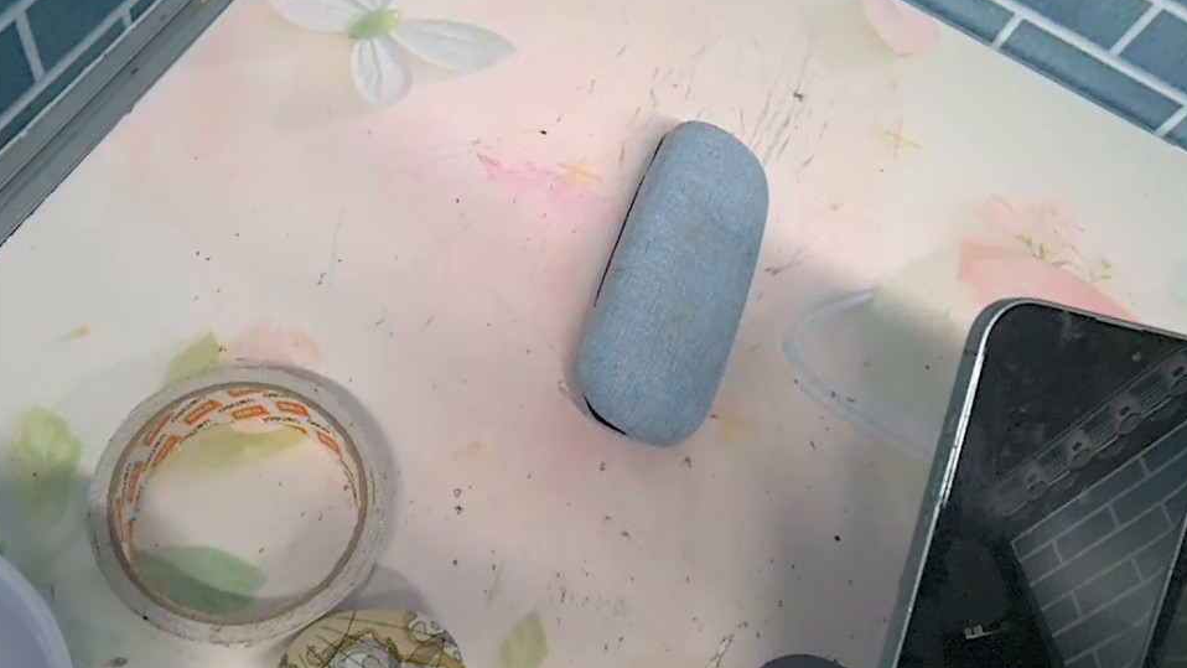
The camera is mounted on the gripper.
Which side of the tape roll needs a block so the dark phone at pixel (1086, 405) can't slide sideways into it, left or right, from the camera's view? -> Right.
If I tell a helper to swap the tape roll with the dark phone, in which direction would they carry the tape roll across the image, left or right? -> Right.
